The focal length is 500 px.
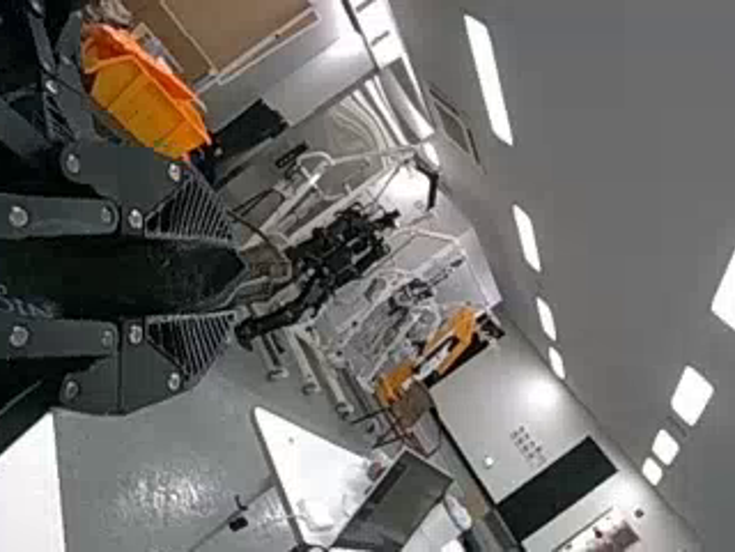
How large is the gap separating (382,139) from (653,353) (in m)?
3.62

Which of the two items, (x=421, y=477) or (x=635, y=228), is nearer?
(x=421, y=477)

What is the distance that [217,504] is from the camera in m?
2.11

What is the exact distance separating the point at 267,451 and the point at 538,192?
430.6 cm

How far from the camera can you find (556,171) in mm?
4153

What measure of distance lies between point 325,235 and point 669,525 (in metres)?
7.69

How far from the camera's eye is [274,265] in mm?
2223

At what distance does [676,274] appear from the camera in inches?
136.45

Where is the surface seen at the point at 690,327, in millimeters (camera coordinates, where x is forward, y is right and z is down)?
(3762, 2525, 405)

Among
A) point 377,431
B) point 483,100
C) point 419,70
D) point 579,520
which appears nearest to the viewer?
point 483,100

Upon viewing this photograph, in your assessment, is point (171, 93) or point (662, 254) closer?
point (171, 93)

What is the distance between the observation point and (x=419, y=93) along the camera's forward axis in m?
6.01

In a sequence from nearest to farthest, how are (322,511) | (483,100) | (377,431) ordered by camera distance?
(322,511) → (483,100) → (377,431)

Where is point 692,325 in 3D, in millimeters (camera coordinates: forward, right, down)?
(3699, 2501, 380)

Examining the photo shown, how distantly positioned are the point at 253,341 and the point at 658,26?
10.158 feet

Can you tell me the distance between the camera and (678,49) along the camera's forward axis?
87.85 inches

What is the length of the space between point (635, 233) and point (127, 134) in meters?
3.47

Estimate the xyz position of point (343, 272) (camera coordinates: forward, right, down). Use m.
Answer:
(3.398, -0.159, -0.024)

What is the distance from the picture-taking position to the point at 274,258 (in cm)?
226.8

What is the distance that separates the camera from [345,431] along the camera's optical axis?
13.968ft

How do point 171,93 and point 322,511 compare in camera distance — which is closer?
point 322,511

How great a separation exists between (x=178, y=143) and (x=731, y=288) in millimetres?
3043

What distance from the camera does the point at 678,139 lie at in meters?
2.59
